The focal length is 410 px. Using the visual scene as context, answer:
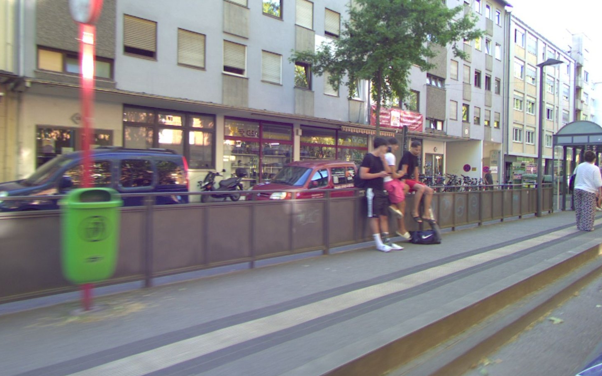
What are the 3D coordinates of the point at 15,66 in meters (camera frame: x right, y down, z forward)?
(-7.97, -3.27, 10.64)

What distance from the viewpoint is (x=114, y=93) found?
11.5 metres

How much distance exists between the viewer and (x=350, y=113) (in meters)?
21.4

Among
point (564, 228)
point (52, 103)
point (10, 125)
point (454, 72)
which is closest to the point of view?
point (564, 228)

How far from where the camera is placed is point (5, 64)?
10426 millimetres

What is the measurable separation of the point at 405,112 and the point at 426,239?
1650cm

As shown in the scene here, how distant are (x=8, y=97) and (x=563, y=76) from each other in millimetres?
53067

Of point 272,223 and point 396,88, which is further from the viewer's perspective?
point 396,88

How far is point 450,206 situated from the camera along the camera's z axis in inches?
358

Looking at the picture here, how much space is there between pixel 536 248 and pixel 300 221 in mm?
3854

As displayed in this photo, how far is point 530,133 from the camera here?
40.8 meters

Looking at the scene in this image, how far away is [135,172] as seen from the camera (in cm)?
967

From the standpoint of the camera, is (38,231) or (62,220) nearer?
(38,231)

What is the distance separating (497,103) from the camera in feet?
115

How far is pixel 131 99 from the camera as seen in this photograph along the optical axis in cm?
1257

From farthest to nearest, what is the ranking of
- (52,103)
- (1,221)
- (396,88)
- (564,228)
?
1. (396,88)
2. (52,103)
3. (564,228)
4. (1,221)

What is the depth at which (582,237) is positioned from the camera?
8097 mm

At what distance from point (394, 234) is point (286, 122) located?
11660 millimetres

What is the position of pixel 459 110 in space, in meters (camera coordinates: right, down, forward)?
(11.21, -5.37, 30.47)

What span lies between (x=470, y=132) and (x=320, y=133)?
43.5 feet

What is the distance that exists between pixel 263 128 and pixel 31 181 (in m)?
14.5

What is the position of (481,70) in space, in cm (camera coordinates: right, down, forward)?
(1384, -882, 3329)

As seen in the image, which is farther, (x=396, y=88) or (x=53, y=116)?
(x=396, y=88)
